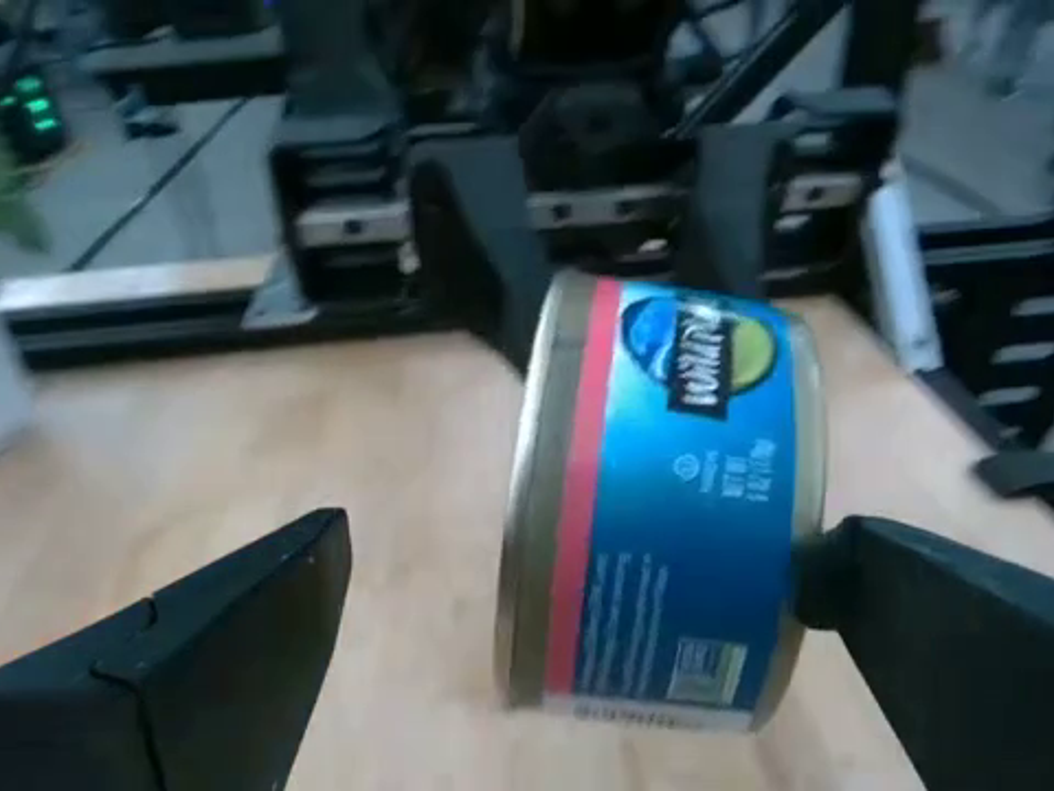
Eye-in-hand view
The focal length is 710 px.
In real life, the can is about 0.068 meters long.
